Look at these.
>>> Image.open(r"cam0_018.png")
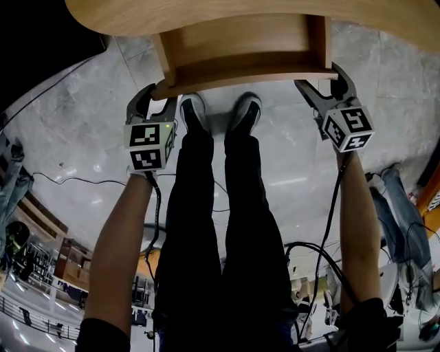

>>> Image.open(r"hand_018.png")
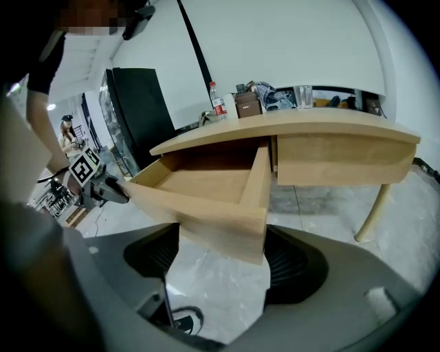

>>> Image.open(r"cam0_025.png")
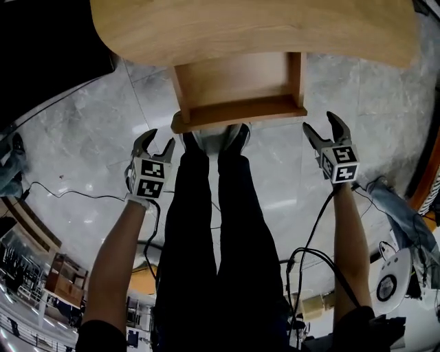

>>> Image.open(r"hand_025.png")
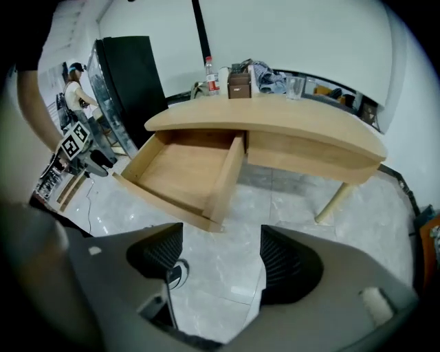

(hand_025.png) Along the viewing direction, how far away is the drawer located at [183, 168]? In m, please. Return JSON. {"value_m": 0.321}
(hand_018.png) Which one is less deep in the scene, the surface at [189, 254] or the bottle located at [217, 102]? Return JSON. {"value": "surface at [189, 254]"}
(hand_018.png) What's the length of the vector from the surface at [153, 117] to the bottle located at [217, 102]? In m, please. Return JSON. {"value_m": 0.463}
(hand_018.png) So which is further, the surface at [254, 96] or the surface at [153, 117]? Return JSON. {"value": "surface at [153, 117]"}
